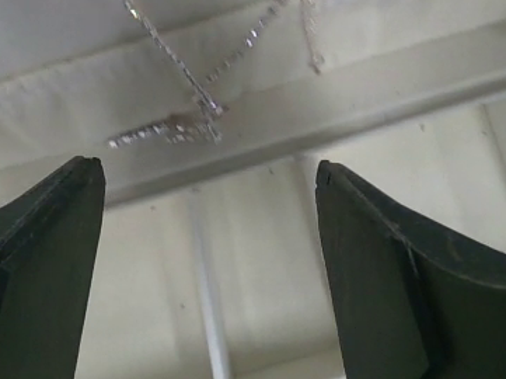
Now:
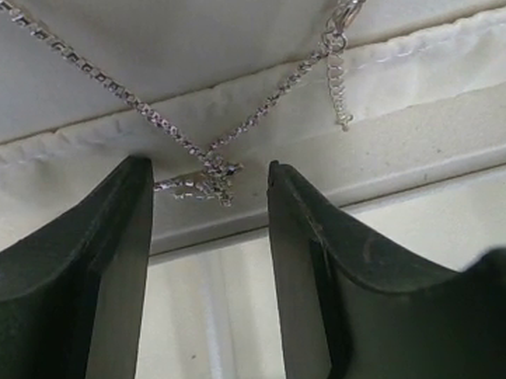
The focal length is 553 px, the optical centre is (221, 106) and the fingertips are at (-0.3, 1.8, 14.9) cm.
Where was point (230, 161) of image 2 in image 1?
[219, 101]
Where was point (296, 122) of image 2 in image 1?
[275, 60]
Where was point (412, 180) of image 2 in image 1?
[375, 119]
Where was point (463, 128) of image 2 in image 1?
[417, 70]
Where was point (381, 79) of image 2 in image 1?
[347, 17]
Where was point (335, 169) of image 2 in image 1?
[309, 108]
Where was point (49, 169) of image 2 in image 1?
[62, 103]
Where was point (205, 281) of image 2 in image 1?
[194, 226]
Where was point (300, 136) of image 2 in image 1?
[278, 78]
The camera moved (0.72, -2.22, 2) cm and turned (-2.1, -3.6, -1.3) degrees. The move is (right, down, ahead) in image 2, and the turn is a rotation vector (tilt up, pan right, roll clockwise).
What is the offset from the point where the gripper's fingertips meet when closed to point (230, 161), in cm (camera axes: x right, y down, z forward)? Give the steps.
In image 1: (219, 101)
Lens distortion: small
Without the rotation = (219, 101) rotated by (2.1, 3.6, 1.3) degrees = (254, 81)
Parallax in y = 81 - 161 = -80 px
Pixels from centre = 81 - 106 = -25 px
Depth = (focal length * move down - pixels from centre * move ahead) / parallax = (553 * (-2.22) - (-25) * 2) / (-80) = (-1227.66 - (-50)) / (-80) = -1177.66 / (-80) = 14.7 cm
Right of the camera = (x - centre x) * depth / focal length = (230 - 221) * 14.7 / 553 = 0.2 cm
Down from the camera = (y - centre y) * depth / focal length = (161 - 106) * 14.7 / 553 = 1.5 cm
Offset = (right, down, depth) - fingertips = (0.2, 1.5, 14.7) - (-0.3, 1.8, 14.9) = (0.5, -0.3, -0.2) cm
Is that point where the fingertips would close? yes
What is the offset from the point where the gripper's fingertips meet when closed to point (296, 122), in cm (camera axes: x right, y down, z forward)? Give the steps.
In image 1: (275, 60)
Lens distortion: small
Without the rotation = (275, 60) rotated by (2.1, 3.6, 1.3) degrees = (312, 41)
Parallax in y = 41 - 122 = -81 px
Pixels from centre = 41 - 106 = -65 px
Depth = (focal length * move down - pixels from centre * move ahead) / parallax = (553 * (-2.22) - (-65) * 2) / (-81) = (-1227.66 - (-130)) / (-81) = -1097.66 / (-81) = 13.6 cm
Right of the camera = (x - centre x) * depth / focal length = (296 - 221) * 13.6 / 553 = 1.8 cm
Down from the camera = (y - centre y) * depth / focal length = (122 - 106) * 13.6 / 553 = 0.4 cm
Offset = (right, down, depth) - fingertips = (1.8, 0.4, 13.6) - (-0.3, 1.8, 14.9) = (2.1, -1.4, -1.3) cm
Is that point where the fingertips would close? no
